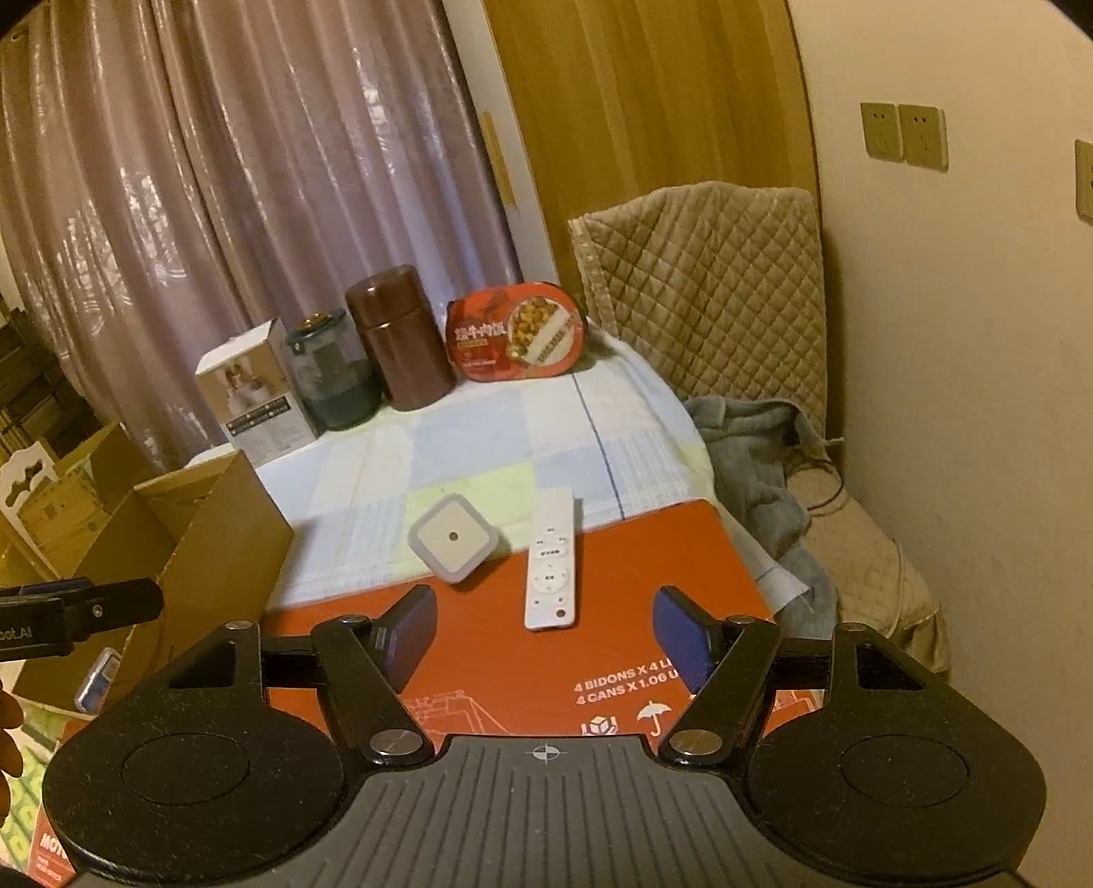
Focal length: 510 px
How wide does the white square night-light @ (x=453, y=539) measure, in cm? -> 6.7 centimeters.
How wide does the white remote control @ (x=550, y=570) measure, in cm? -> 4.0 centimeters.
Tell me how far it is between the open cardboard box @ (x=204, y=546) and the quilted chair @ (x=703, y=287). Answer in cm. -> 74.4 centimeters.
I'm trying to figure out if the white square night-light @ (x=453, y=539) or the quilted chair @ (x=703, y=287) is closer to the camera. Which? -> The white square night-light.
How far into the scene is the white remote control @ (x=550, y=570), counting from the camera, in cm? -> 41.2 centimeters.
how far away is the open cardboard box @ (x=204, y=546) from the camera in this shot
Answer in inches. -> 15.5 inches.
